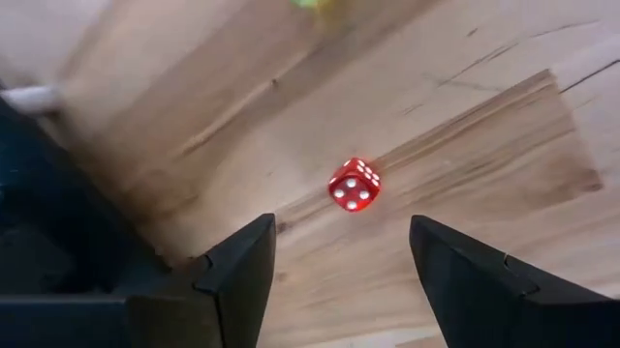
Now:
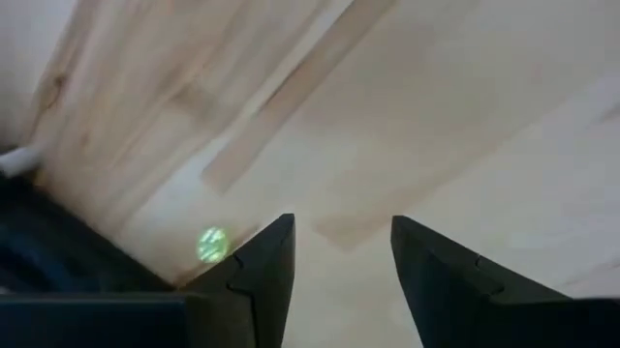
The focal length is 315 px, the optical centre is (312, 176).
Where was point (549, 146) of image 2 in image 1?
out of view
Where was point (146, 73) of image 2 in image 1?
[381, 258]
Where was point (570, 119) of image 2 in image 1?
out of view
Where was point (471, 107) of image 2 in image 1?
out of view
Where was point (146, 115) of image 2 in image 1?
[356, 288]
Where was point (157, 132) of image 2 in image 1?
[358, 303]
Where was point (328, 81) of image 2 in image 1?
hidden
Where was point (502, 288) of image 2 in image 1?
on the gripper
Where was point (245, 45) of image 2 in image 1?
hidden
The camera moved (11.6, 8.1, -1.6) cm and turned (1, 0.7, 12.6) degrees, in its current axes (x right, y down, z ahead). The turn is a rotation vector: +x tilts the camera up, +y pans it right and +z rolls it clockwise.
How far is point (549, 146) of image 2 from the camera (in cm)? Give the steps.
In image 1: out of view, so can't triangulate
Depth by eye ~ 14.0 cm
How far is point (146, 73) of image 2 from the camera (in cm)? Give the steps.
In image 1: (381, 258)
Lens distortion: small
Without the rotation = (381, 258) rotated by (-1, -0.7, -12.6) degrees = (394, 247)
Parallax in x = 394 - 146 = 248 px
Pixels from centre = 394 - 312 = 82 px
Depth = (focal length * move right - pixels from centre * move ahead) / parallax = (315 * 11.6 - 82 * (-1.6)) / 248 = (3654 - (-131.2)) / 248 = 3785.2 / 248 = 15.3 cm
